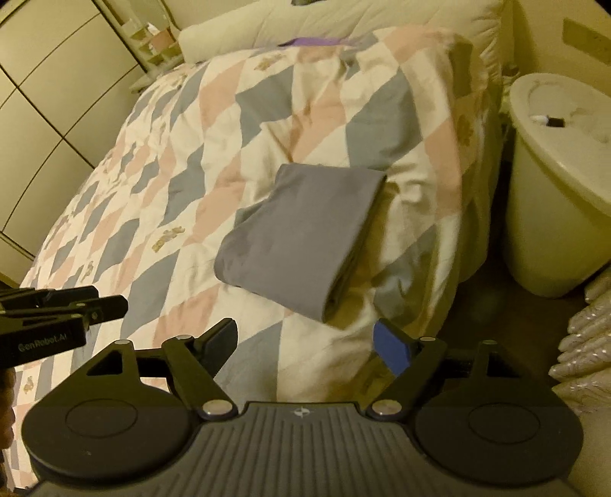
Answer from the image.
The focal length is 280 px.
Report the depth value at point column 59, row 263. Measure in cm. Close to 76.6 centimeters.
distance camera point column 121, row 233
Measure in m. The depth is 0.644 meters.
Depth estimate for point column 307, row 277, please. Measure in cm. It's 34.3 centimeters away.
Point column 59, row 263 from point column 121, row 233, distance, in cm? About 44.3 centimeters apart.
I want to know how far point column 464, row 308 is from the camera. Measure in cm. About 77.4 centimeters.
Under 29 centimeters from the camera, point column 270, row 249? No.
